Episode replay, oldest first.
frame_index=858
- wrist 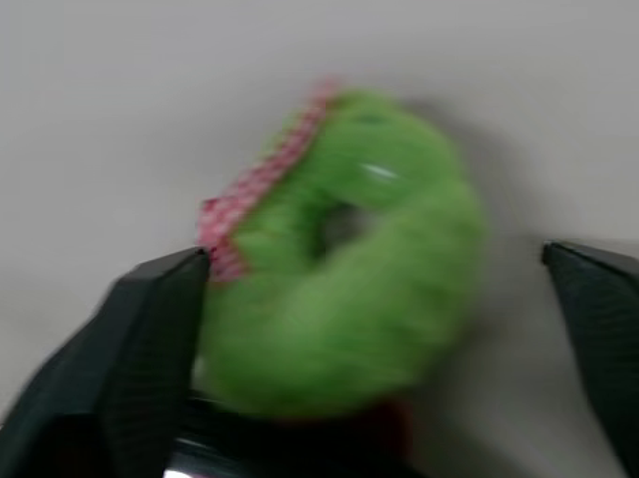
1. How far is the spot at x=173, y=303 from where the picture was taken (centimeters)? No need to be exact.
~8cm
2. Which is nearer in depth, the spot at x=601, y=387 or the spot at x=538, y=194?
The spot at x=601, y=387
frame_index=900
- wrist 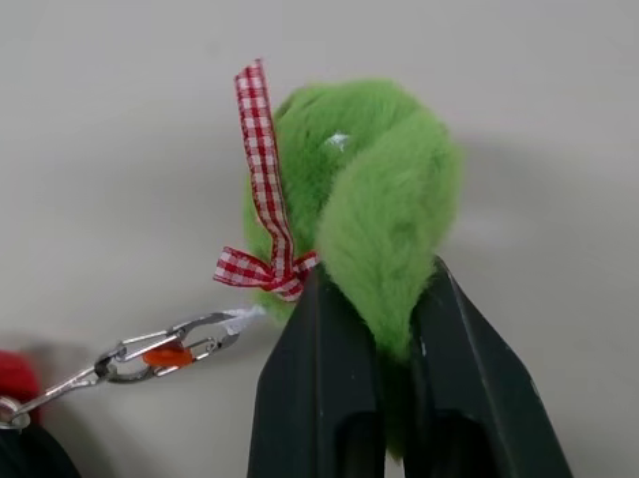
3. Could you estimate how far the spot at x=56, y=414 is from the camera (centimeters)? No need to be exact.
~16cm
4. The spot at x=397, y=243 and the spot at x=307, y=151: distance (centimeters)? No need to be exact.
~4cm
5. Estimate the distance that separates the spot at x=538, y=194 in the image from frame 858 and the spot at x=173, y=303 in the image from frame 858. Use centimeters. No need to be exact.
~8cm
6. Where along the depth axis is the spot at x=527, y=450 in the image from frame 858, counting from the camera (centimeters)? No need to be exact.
~10cm
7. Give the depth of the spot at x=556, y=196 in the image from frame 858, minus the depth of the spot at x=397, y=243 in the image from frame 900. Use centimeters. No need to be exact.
4cm
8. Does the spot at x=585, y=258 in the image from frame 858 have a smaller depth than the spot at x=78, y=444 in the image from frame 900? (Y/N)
Y
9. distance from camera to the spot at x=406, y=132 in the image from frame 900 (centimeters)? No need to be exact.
~9cm
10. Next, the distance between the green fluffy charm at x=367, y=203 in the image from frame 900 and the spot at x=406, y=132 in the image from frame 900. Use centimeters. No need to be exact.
~2cm
